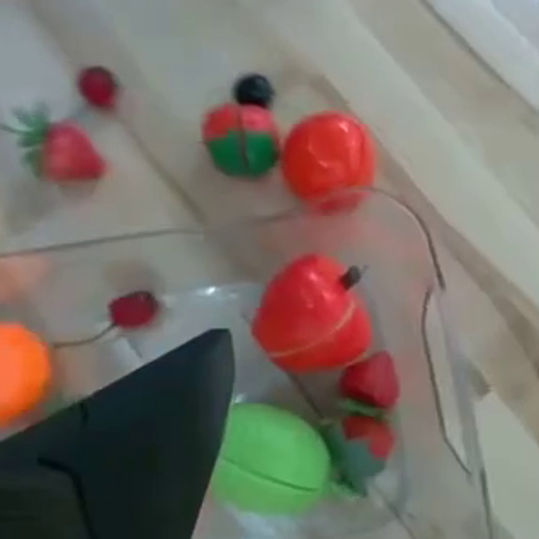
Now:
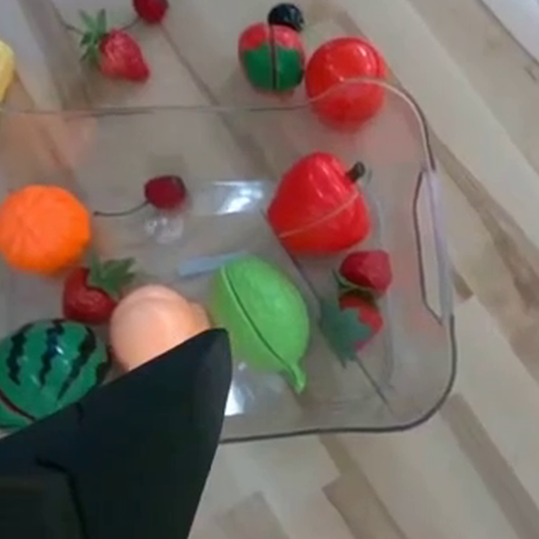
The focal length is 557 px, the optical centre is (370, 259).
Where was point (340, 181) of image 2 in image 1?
[334, 289]
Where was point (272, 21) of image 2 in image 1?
[239, 99]
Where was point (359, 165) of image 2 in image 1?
[354, 270]
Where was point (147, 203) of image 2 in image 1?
[113, 325]
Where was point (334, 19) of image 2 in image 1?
[308, 85]
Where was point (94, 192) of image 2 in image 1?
[52, 316]
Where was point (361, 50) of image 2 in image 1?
[343, 127]
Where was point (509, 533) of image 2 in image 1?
out of view
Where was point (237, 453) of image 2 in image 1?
out of view
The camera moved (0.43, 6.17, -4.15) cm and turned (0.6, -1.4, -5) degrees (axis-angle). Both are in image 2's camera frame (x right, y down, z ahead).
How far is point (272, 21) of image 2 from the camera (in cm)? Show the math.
Same point in image 1: (239, 99)
Lens distortion: small
With the camera's turn undone = (239, 99) rotated by (-0.6, 1.4, 5) degrees = (268, 96)
Parallax in y = 96 - 21 = 75 px
Pixels from centre = 96 - 259 = -163 px
Depth = (focal length * move down - pixels from centre * move ahead) / parallax = (557 * 6.17 - (-163) * (-4.15)) / 75 = (3436.69 - 676.45) / 75 = 2760.24 / 75 = 36.8 cm
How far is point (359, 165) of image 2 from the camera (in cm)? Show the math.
Same point in image 1: (354, 270)
Lens distortion: small
With the camera's turn undone = (354, 270) rotated by (-0.6, 1.4, 5) degrees = (366, 275)
Parallax in y = 275 - 165 = 110 px
Pixels from centre = 275 - 259 = 16 px
Depth = (focal length * move down - pixels from centre * move ahead) / parallax = (557 * 6.17 - 16 * (-4.15)) / 110 = (3436.69 - (-66.4)) / 110 = 3503.09 / 110 = 31.8 cm
